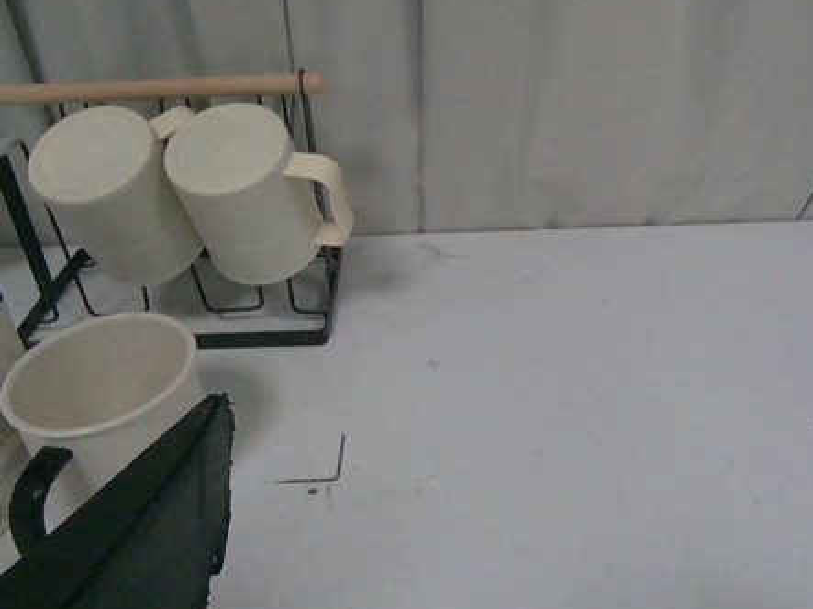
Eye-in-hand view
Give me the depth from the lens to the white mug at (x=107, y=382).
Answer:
16.3 in
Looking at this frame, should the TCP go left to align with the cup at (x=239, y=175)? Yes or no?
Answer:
yes
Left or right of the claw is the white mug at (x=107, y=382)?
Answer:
left
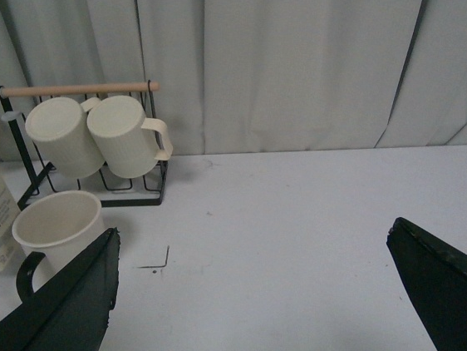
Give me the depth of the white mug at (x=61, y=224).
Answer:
16.3 in
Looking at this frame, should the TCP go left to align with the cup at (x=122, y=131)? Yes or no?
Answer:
yes
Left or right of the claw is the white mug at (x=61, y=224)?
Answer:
left
